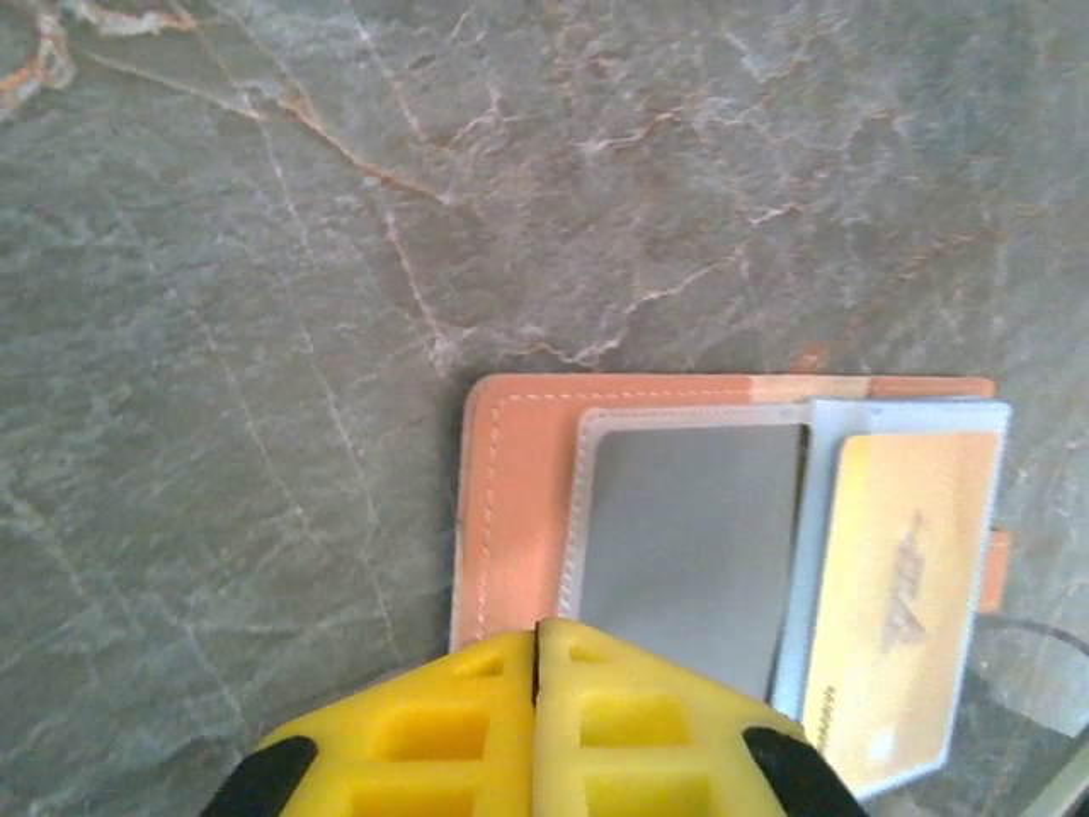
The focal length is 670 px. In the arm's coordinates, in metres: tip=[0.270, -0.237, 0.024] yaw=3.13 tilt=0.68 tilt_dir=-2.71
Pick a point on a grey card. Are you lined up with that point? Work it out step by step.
Grey card: pixel (689, 509)
Spot straight below the gripper: (490, 618)
Error right in the picture ≈ 0.034 m
Error up in the picture ≈ 0.013 m
Picture right, in the arm's axes = (cos(yaw), sin(yaw)) = (cos(3.13), sin(3.13)) = (-1.000, 0.012)
Picture up, in the arm's axes = (-sin(yaw), cos(yaw)) = (-0.012, -1.000)
Move = error right × picture right + error up × picture up = 0.034 × (-1.000, 0.012) + 0.013 × (-0.012, -1.000) = (-0.034, -0.013) m
Target = tip + move = (0.270, -0.237) + (-0.034, -0.013) = (0.236, -0.250) m
Distance to move = √((-0.034)² + (-0.013)²) = 0.036 m
Lined up (within 0.02 m)? 0.036 ≥ 0.02, so no
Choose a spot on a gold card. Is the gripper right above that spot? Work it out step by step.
Gold card: pixel (912, 492)
Spot straight below the gripper: (490, 618)
Error right in the picture ≈ 0.098 m
Error up in the picture ≈ 0.005 m
Picture right, in the arm's axes = (cos(yaw), sin(yaw)) = (cos(3.13), sin(3.13)) = (-1.000, 0.012)
Picture up, in the arm's axes = (-sin(yaw), cos(yaw)) = (-0.012, -1.000)
Move = error right × picture right + error up × picture up = 0.098 × (-1.000, 0.012) + 0.005 × (-0.012, -1.000) = (-0.098, -0.004) m
Target = tip + move = (0.270, -0.237) + (-0.098, -0.004) = (0.172, -0.241) m
Distance to move = √((-0.098)² + (-0.004)²) = 0.098 m
Lined up (within 0.02 m)? 0.098 ≥ 0.02, so no
